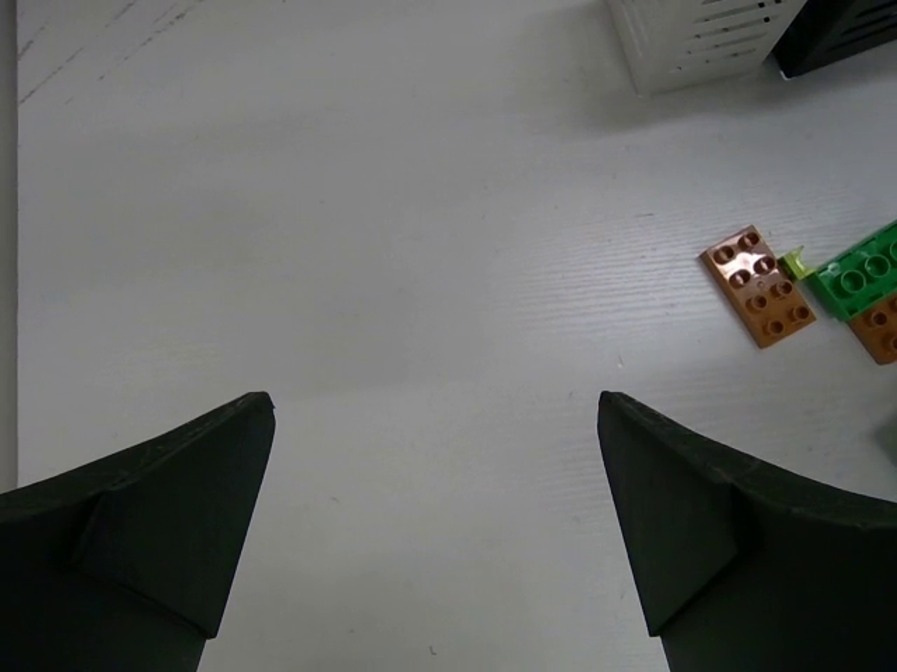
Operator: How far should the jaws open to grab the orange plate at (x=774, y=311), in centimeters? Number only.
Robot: 3.3
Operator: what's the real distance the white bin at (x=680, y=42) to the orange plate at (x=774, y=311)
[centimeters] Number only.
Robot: 15.3
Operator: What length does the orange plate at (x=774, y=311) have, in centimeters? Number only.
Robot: 6.2
